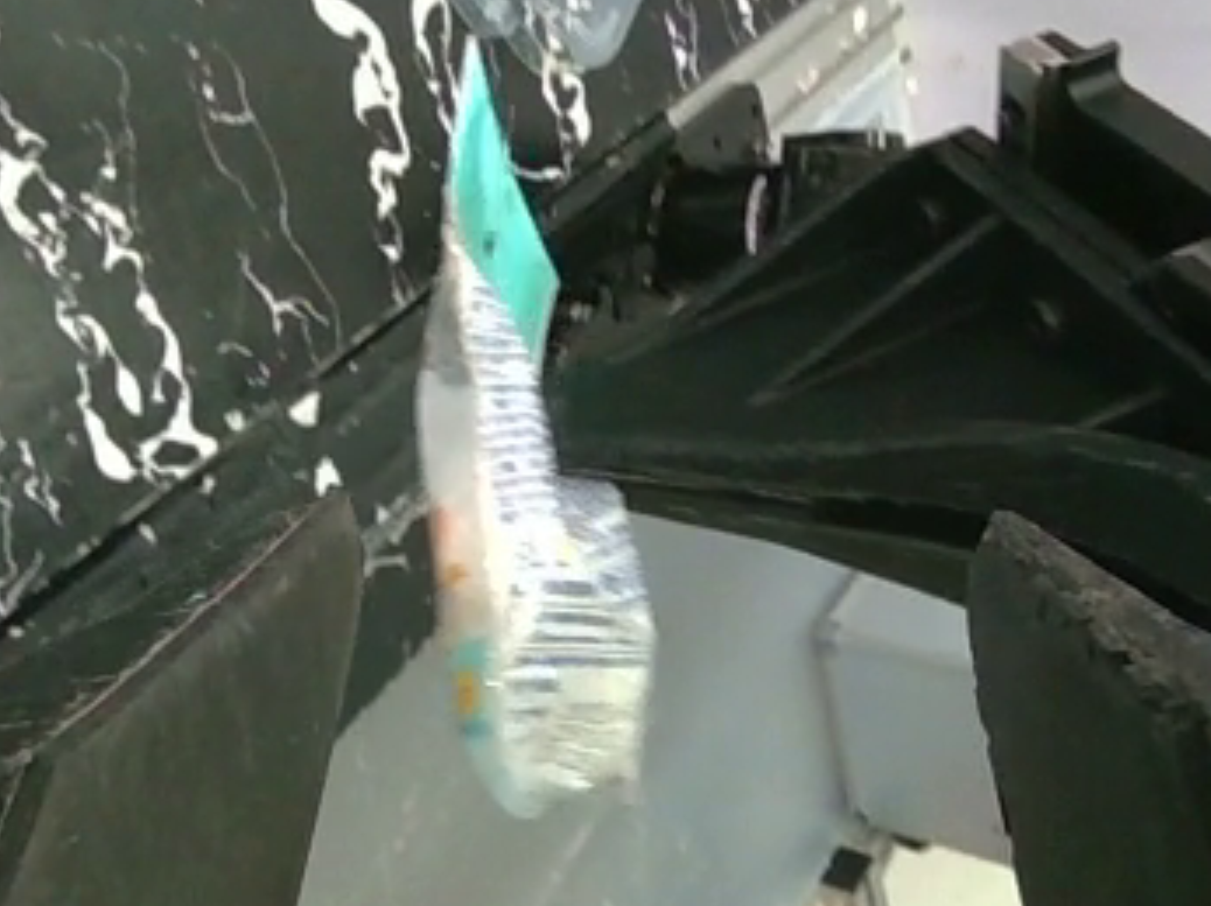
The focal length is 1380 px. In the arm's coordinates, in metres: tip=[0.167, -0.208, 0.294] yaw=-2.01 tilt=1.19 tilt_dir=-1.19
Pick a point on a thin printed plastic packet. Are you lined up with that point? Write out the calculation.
Thin printed plastic packet: at (544, 606)
Spot straight below the gripper: (460, 483)
Gap right in the picture ≈ 0.013 m
Gap up in the picture ≈ -0.017 m
Picture right, in the arm's axes = (cos(yaw), sin(yaw)) = (cos(-2.01), sin(-2.01)) = (-0.425, -0.905)
Picture up, in the arm's axes = (-sin(yaw), cos(yaw)) = (0.905, -0.425)
Move = gap right × picture right + gap up × picture up = 0.013 × (-0.425, -0.905) + (-0.017) × (0.905, -0.425) = (-0.021, -0.005) m
Goal = tip + move = (0.167, -0.208) + (-0.021, -0.005) = (0.146, -0.213) m
Distance to move = √((-0.021)² + (-0.005)²) = 0.022 m
Lined up (within 0.02 m)? 0.022 ≥ 0.02, so no
